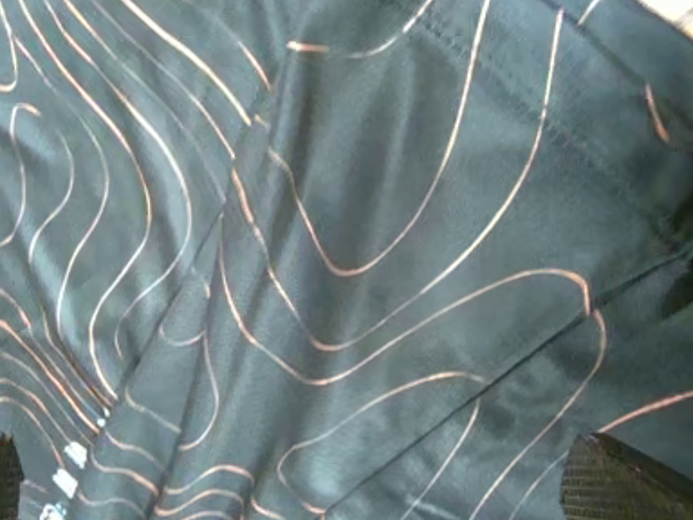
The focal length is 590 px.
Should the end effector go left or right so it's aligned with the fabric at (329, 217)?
Right

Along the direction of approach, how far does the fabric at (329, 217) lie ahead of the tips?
8.1 centimeters

